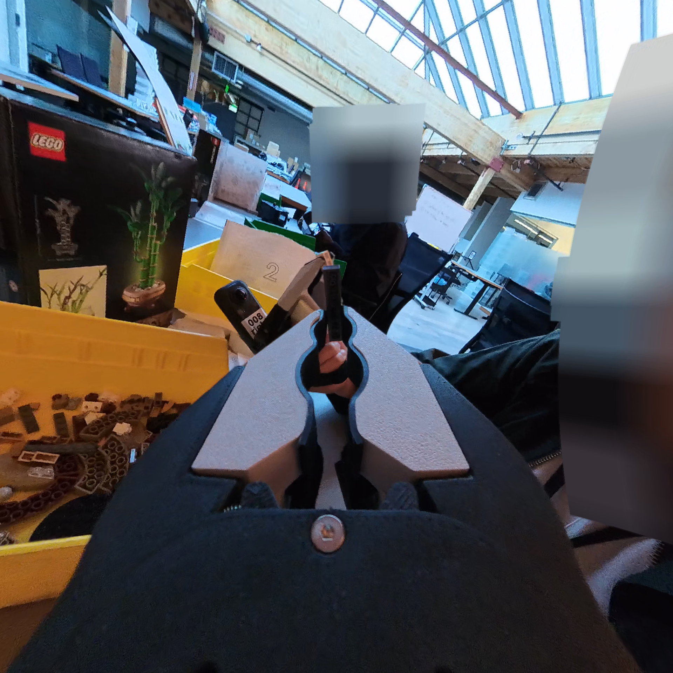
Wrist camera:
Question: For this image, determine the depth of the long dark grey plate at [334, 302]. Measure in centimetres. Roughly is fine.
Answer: 13

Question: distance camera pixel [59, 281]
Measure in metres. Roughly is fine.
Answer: 0.31

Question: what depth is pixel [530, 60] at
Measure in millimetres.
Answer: 4717

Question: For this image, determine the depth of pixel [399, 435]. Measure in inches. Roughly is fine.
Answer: 3

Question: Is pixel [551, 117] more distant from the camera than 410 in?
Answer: Nope.

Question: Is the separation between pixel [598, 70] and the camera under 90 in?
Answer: Nope.

